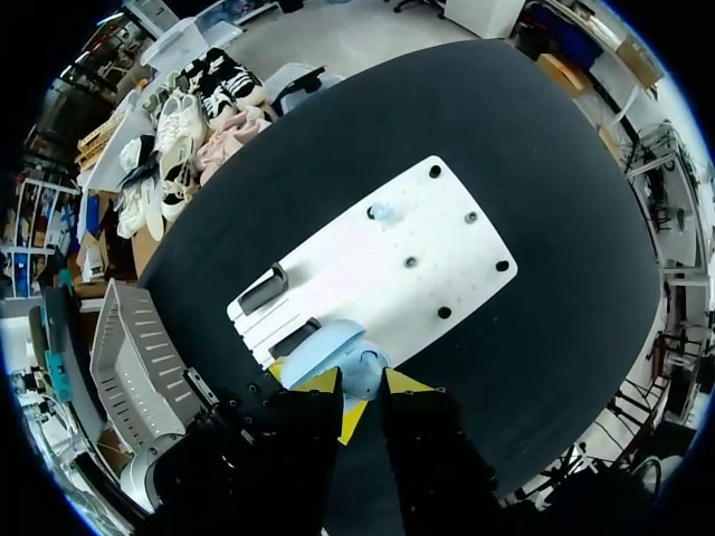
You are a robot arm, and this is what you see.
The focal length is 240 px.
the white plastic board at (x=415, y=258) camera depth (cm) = 22.6
